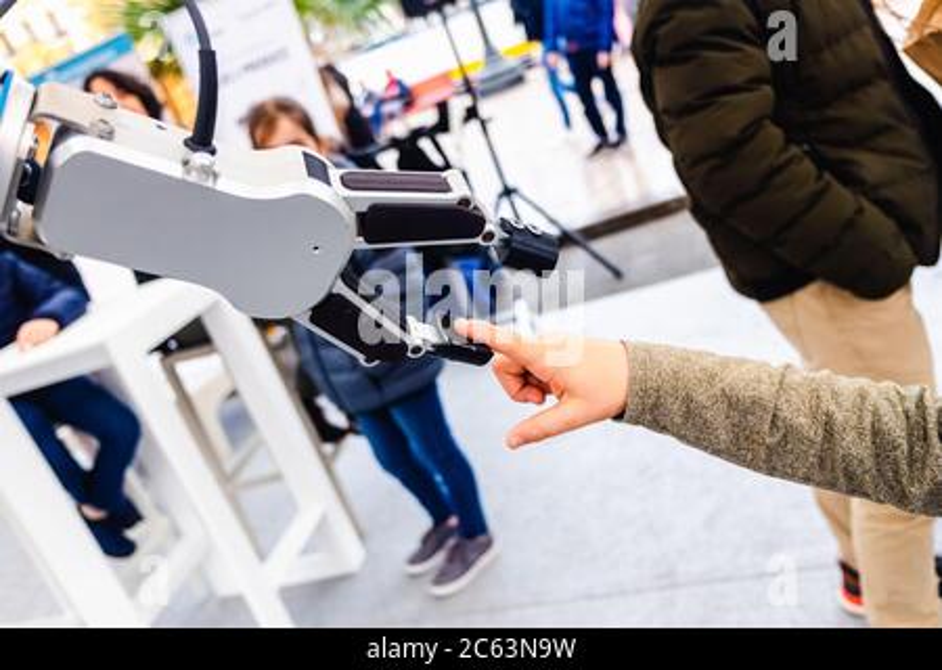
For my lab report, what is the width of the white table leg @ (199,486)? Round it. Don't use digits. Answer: Six centimetres
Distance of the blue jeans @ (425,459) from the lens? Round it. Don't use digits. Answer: Three hundred six centimetres
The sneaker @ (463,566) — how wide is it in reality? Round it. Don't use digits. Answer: Nine centimetres
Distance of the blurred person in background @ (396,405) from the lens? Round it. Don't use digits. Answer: Two hundred ninety-nine centimetres
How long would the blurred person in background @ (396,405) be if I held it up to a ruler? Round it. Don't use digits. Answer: One hundred twenty-one centimetres
